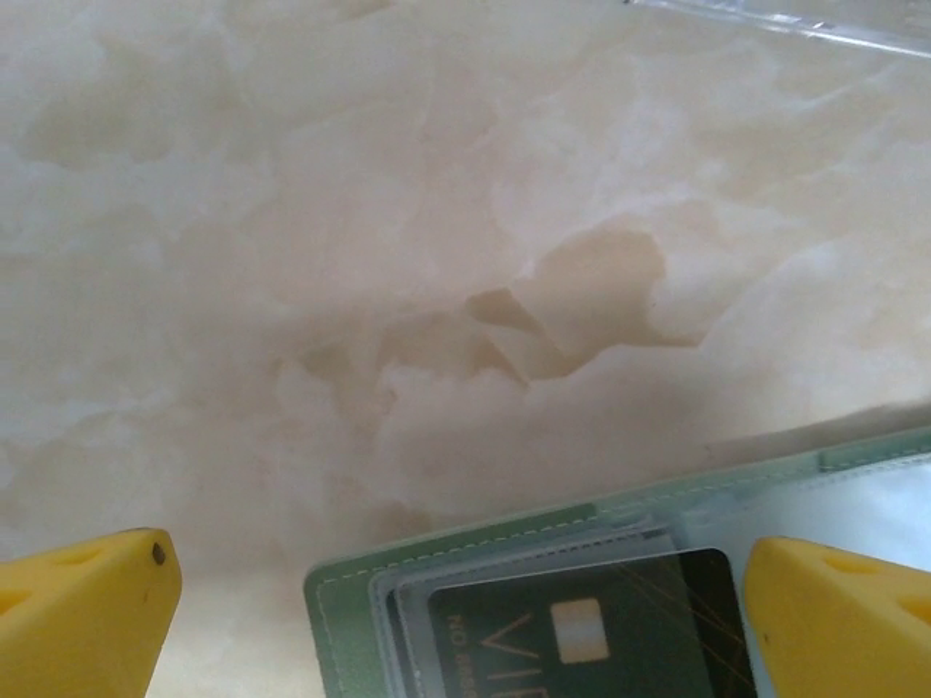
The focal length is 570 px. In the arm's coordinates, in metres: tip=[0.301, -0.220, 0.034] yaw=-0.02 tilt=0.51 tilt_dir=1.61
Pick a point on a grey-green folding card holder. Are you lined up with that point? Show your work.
Grey-green folding card holder: at (579, 599)
Going straight down, the gripper lands at: (462, 541)
Offset right in the picture ≈ 0.021 m
Offset up in the picture ≈ -0.010 m
Picture right, in the arm's axes = (cos(yaw), sin(yaw)) = (cos(-0.02), sin(-0.02)) = (1.000, -0.020)
Picture up, in the arm's axes = (-sin(yaw), cos(yaw)) = (0.020, 1.000)
Move = offset right * picture right + offset up * picture up = 0.021 * (1.000, -0.020) + (-0.010) * (0.020, 1.000) = (0.021, -0.010) m
New position = tip + move = (0.301, -0.220) + (0.021, -0.010) = (0.322, -0.230) m
Distance to move = sqrt(0.021^2 + (-0.010)^2) = 0.023 m
Lined up (within 0.02 m)? 0.023 >= 0.02, so no
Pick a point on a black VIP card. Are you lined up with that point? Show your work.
Black VIP card: at (634, 628)
Going straight down, the gripper lands at: (462, 541)
Offset right in the picture ≈ 0.031 m
Offset up in the picture ≈ -0.015 m
Picture right, in the arm's axes = (cos(yaw), sin(yaw)) = (cos(-0.02), sin(-0.02)) = (1.000, -0.020)
Picture up, in the arm's axes = (-sin(yaw), cos(yaw)) = (0.020, 1.000)
Move = offset right * picture right + offset up * picture up = 0.031 * (1.000, -0.020) + (-0.015) * (0.020, 1.000) = (0.031, -0.016) m
New position = tip + move = (0.301, -0.220) + (0.031, -0.016) = (0.332, -0.236) m
Distance to move = sqrt(0.031^2 + (-0.016)^2) = 0.035 m
Lined up (within 0.02 m)? 0.035 >= 0.02, so no
